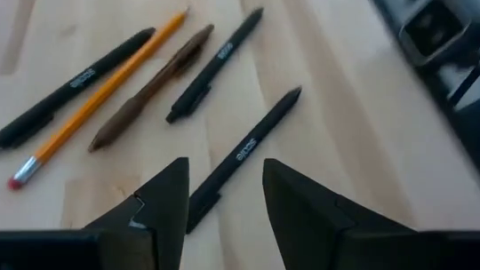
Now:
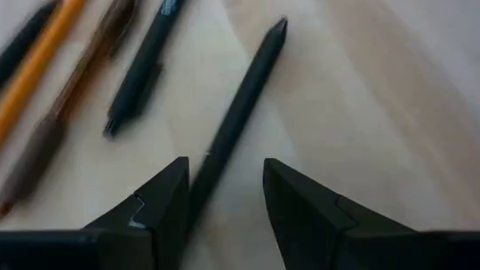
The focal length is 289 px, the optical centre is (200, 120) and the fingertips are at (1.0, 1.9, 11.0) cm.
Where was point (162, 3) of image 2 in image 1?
[219, 50]
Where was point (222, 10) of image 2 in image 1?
[253, 66]
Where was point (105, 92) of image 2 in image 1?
[170, 95]
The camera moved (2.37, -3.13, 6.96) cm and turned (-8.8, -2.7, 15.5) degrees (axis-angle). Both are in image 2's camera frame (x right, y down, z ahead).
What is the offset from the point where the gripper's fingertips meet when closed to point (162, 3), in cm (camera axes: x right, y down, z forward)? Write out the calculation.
Match in image 1: (219, 50)
Lens distortion: small
With the camera's turn undone = (219, 50) rotated by (8.8, 2.7, -15.5) degrees = (207, -4)
Disparity in x = 207 - 162 = 45 px
Pixels from centre = 207 - 200 = 7 px
Depth = (focal length * move right - pixels from centre * move ahead) / disparity = (289 * 2.37 - 7 * 6.96) / 45 = (684.93 - 48.72) / 45 = 636.21 / 45 = 14.1 cm
Right of the camera = (x - centre x) * depth / focal length = (162 - 200) * 14.1 / 289 = -1.9 cm
Down from the camera = (y - centre y) * depth / focal length = (3 - 120) * 14.1 / 289 = -5.7 cm
Offset = (right, down, depth) - fingertips = (-1.9, -5.7, 14.1) - (1.0, 1.9, 11.0) = (-2.9, -7.6, 3.1) cm
Would the fingertips close on that exact spot? no
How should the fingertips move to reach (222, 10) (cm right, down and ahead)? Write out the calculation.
Match in image 1: (253, 66)
Lens distortion: small
With the camera's turn undone = (253, 66) rotated by (8.8, 2.7, -15.5) degrees = (246, 3)
Disparity in x = 246 - 222 = 24 px
Pixels from centre = 246 - 200 = 46 px
Depth = (focal length * move right - pixels from centre * move ahead) / disparity = (289 * 2.37 - 46 * 6.96) / 24 = (684.93 - 320.16) / 24 = 364.77 / 24 = 15.2 cm
Right of the camera = (x - centre x) * depth / focal length = (222 - 200) * 15.2 / 289 = 1.2 cm
Down from the camera = (y - centre y) * depth / focal length = (10 - 120) * 15.2 / 289 = -5.8 cm
Offset = (right, down, depth) - fingertips = (1.2, -5.8, 15.2) - (1.0, 1.9, 11.0) = (0.2, -7.7, 4.2) cm
Would the fingertips close on that exact spot? no
